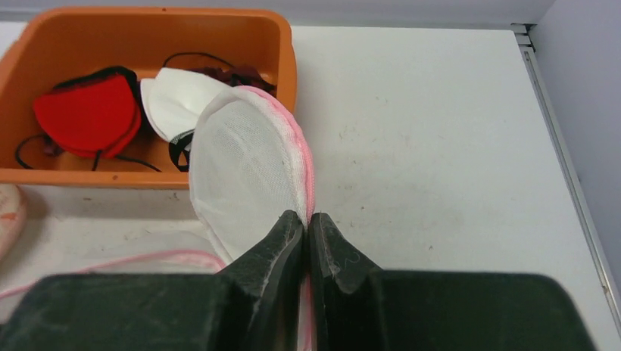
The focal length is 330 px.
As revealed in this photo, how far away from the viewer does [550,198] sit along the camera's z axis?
476 mm

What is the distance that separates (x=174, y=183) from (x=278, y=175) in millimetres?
247

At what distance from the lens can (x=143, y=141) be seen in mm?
474

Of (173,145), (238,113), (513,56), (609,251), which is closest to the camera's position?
(238,113)

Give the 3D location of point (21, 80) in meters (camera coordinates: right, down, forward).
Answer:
(-0.388, -0.128, 0.437)

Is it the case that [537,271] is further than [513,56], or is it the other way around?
[513,56]

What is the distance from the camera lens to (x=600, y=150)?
489mm

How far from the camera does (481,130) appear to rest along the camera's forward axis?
0.524 metres

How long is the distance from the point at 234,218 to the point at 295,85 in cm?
25.5

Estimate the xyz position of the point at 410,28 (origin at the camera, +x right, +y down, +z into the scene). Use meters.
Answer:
(0.188, -0.279, 0.619)

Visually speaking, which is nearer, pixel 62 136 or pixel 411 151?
pixel 62 136

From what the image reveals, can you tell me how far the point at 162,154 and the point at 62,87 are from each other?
168 millimetres

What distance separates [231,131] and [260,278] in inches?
5.16

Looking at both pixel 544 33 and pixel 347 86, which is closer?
pixel 347 86

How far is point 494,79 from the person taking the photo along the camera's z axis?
22.39 inches

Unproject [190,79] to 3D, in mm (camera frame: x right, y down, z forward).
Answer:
(-175, -140, 478)

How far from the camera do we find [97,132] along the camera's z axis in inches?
16.83

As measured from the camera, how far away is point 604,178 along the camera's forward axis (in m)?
0.479

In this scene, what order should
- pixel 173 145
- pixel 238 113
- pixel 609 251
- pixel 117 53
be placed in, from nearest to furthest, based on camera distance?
pixel 238 113 → pixel 173 145 → pixel 609 251 → pixel 117 53

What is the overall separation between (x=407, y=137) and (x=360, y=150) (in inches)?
3.13

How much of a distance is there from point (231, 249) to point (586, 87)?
23.94 inches

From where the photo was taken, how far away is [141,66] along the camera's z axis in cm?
53.9

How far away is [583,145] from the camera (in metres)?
0.516
